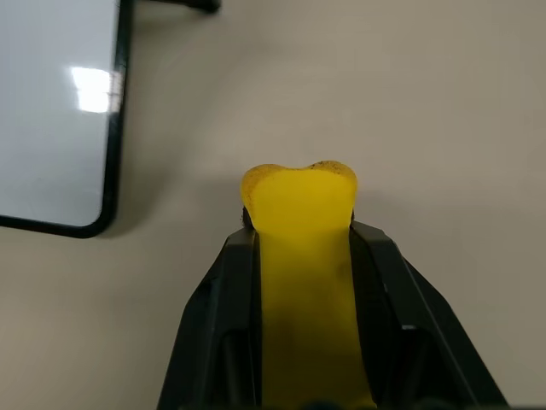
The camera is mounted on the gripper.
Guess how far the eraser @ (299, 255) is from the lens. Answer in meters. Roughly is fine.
0.09 meters.
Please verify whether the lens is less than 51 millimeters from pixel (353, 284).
No.
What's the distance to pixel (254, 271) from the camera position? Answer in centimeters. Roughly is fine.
8 centimeters.
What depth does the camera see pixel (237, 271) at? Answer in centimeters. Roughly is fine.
7 centimeters.
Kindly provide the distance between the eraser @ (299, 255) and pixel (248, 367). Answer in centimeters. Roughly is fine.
3 centimeters.
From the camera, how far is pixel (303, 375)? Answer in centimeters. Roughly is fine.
8 centimeters.
